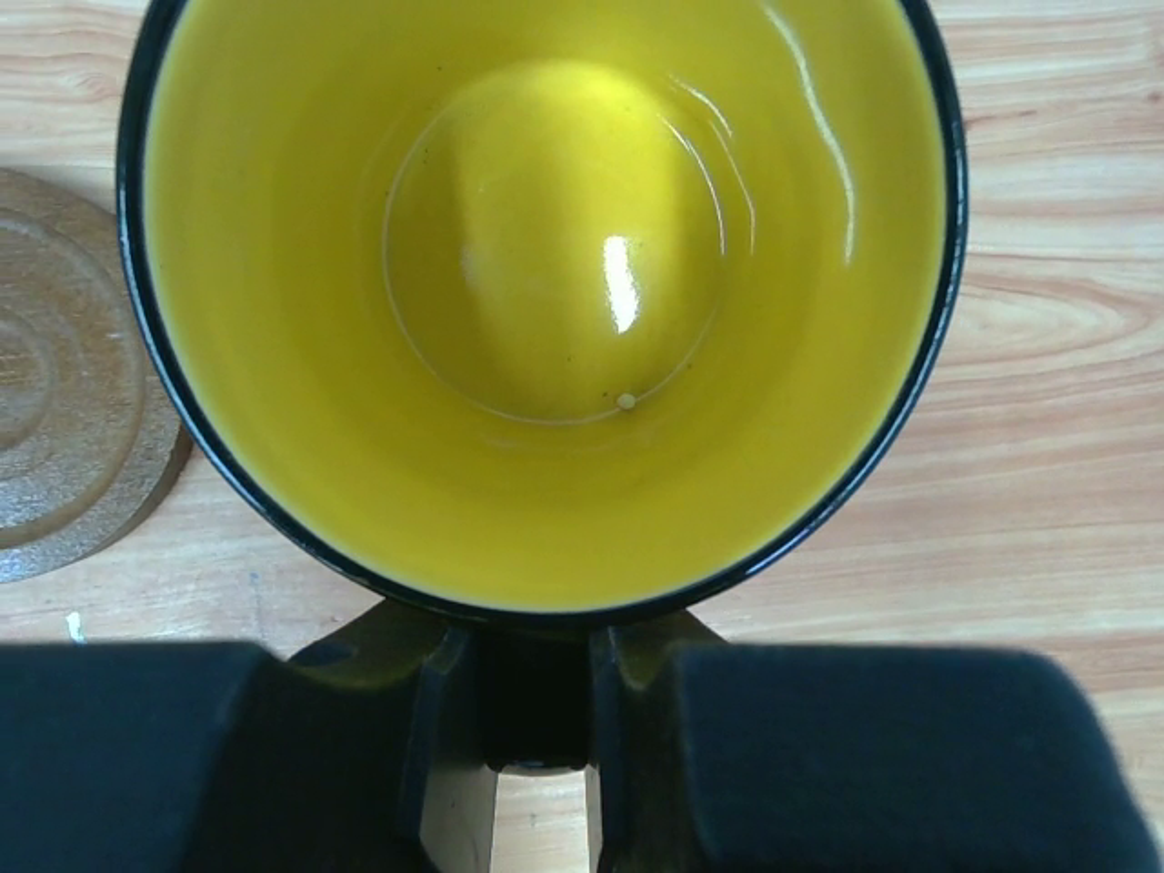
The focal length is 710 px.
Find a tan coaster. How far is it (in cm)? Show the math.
Position in the image: (95, 444)
Endpoints: (95, 208), (95, 550)
Apparent size = 550 - 208 = 342 px
Real size ≈ 9.0 cm
Distance = focal length · real size / apparent size = 710 · 9.0 / 342 = 18.7 cm
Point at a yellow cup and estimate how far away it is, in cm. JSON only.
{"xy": [548, 304], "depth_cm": 14.0}
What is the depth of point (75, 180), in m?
0.192
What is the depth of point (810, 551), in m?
0.221
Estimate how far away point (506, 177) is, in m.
0.136
